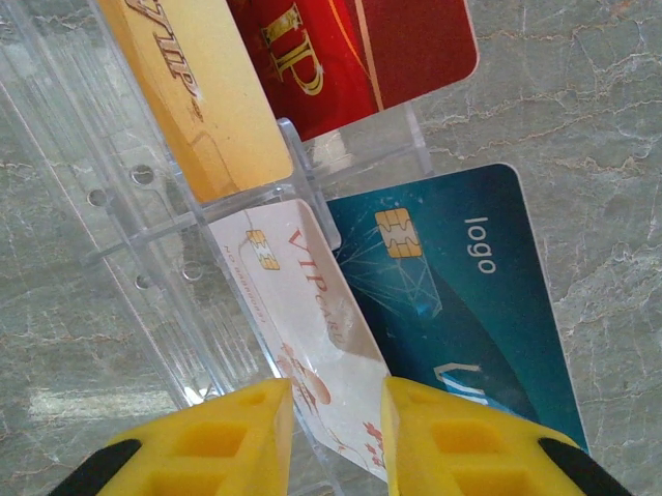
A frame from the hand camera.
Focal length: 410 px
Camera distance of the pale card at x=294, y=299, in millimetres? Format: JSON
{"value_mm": 104}
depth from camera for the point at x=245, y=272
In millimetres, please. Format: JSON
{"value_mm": 114}
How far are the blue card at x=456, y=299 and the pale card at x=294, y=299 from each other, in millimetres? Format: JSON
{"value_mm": 41}
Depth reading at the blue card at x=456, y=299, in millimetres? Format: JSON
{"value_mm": 85}
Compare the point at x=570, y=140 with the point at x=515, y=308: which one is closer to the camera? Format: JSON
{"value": "point at x=515, y=308"}
